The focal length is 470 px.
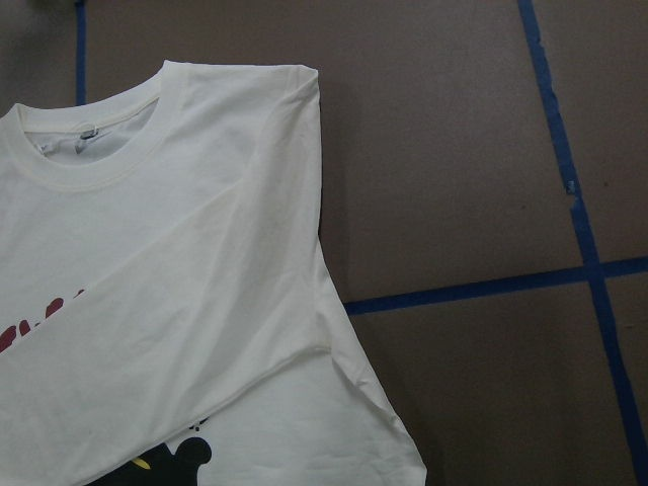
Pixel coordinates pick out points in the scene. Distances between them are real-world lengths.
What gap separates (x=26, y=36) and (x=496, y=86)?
0.466m

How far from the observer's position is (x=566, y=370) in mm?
302

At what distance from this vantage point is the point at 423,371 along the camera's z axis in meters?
0.322

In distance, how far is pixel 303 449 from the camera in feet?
1.072

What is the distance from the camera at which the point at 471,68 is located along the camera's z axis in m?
0.359

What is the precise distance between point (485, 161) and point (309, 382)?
0.205m

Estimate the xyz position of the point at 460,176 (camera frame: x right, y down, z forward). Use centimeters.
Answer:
(9.9, -4.8, 34.4)

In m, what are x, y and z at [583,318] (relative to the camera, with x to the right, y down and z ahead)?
(0.169, 0.050, 0.305)

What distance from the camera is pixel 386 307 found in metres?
0.337

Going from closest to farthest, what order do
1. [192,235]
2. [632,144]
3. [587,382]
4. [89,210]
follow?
[587,382] → [632,144] → [192,235] → [89,210]

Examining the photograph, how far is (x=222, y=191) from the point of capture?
388mm

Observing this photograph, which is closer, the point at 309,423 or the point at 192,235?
the point at 309,423

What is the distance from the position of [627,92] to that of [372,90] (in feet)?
0.597

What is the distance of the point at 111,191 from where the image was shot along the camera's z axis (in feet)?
1.361

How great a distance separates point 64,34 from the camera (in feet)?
1.541

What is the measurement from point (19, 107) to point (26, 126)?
2.4cm

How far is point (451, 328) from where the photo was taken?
0.324m

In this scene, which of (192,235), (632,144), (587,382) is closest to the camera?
(587,382)

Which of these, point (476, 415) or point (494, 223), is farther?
point (494, 223)

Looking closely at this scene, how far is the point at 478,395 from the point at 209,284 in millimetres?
211

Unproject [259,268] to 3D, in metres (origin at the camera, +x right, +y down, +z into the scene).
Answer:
(-0.050, 0.021, 0.358)

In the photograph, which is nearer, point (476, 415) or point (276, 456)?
point (476, 415)

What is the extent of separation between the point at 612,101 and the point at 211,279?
0.320 metres
